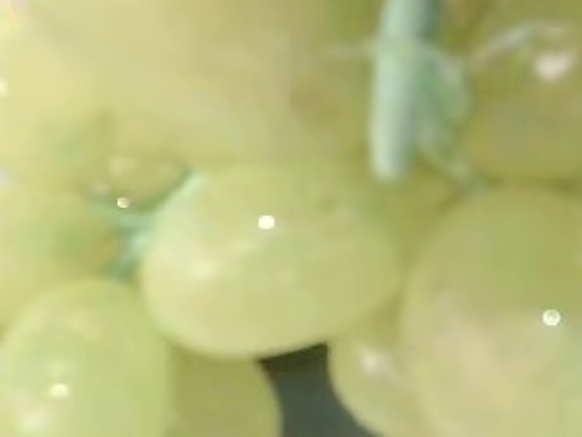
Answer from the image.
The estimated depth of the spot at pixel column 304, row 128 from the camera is 0.073 m.
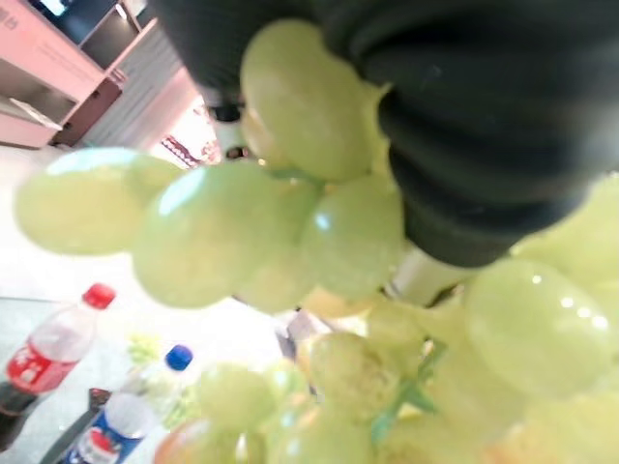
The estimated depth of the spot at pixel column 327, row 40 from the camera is 0.056 m.
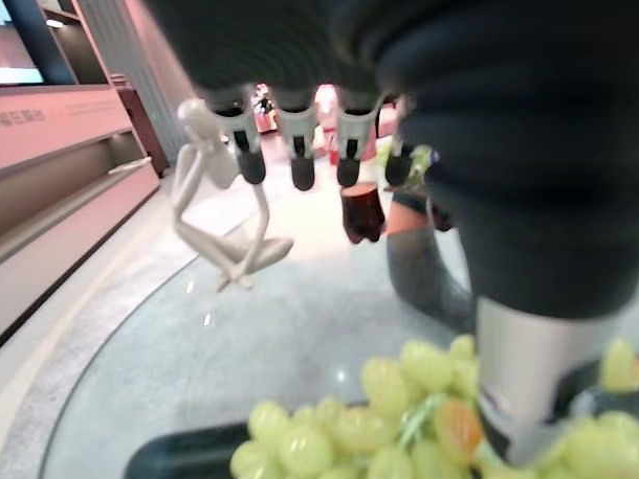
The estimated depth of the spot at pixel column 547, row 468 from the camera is 0.121 m.
